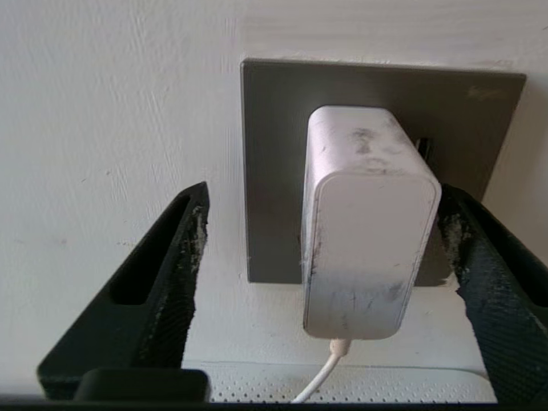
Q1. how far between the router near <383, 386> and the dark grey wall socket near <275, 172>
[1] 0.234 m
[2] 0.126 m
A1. 2

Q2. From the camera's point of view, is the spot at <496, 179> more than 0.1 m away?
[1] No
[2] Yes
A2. 2

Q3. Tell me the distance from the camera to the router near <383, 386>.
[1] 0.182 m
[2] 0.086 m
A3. 1

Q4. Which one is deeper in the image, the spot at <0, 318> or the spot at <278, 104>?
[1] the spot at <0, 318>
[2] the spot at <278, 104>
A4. 1

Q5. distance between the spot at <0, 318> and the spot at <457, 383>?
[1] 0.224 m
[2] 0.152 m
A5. 1

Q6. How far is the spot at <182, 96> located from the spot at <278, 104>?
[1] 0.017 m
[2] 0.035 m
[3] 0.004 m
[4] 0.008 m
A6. 2

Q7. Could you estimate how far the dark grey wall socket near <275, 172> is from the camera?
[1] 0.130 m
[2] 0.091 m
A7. 1

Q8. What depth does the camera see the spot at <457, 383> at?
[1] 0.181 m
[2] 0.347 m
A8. 1

